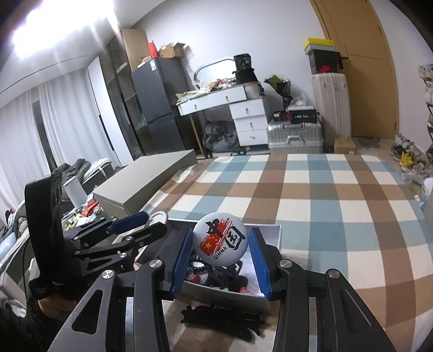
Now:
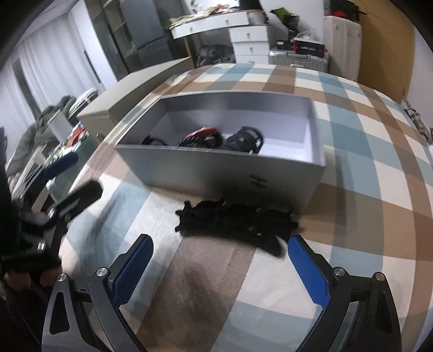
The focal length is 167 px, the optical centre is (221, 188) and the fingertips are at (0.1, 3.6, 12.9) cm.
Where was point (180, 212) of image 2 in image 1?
[184, 311]
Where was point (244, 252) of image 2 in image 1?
[226, 339]
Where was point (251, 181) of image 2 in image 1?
[229, 300]
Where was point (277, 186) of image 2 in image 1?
[246, 303]
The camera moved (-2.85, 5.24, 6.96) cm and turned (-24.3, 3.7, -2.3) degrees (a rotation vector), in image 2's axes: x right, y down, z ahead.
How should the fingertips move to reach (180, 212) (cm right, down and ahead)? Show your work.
Match in image 1: (184, 311)
Lens distortion: too large to triangulate
Estimated depth ≈ 14.0 cm
Right of the camera ≈ -3.6 cm
Down from the camera ≈ 2.1 cm
From the fingertips = (right, down, depth) - fingertips = (-3.6, 2.1, 14.0) - (0.1, 3.6, 12.9) = (-3.7, -1.5, 1.1) cm
Between the fingers? maybe
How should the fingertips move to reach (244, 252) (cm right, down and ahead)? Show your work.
Match in image 1: (226, 339)
Lens distortion: significant, but it mostly cancels in the depth
With the camera's turn undone = (226, 339) rotated by (24.3, -3.7, 2.3) degrees = (212, 242)
Shift in x = 212 - 244 = -32 px
Pixels from centre = 212 - 221 = -9 px
Depth = (focal length × move right - pixels from centre × move ahead) / shift = (167 × (-2.85) - (-9) × 6.96) / (-32) = (-475.95 - (-62.64)) / (-32) = -413.31 / (-32) = 12.9 cm
Right of the camera ≈ 1.9 cm
Down from the camera ≈ 5.2 cm
From the fingertips = (right, down, depth) - fingertips = (1.9, 5.2, 12.9) - (0.1, 3.6, 12.9) = (1.8, 1.6, 0.0) cm
Between the fingers? maybe
